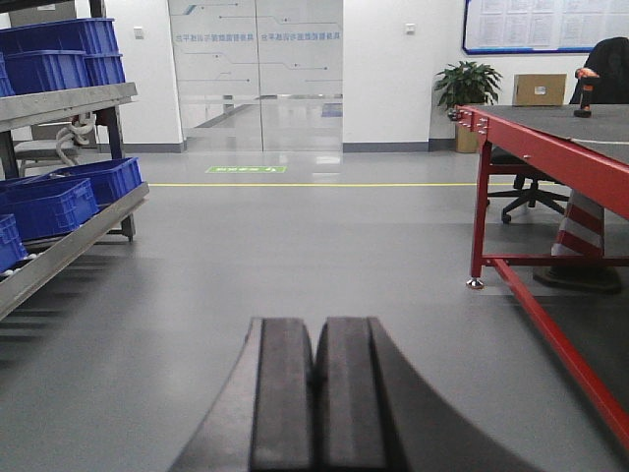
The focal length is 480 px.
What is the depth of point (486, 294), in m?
2.18
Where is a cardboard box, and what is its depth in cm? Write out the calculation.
Position in the image: (534, 88)
Opposite edges: (514, 89), (564, 89)
Size in the image = 564 - 514 = 50 px
Real size ~ 25.0 cm
Depth = focal length * real size / size in the image = 480 * 25.0 / 50 = 240.0 cm
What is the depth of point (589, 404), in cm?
148.7
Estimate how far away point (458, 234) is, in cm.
291.4
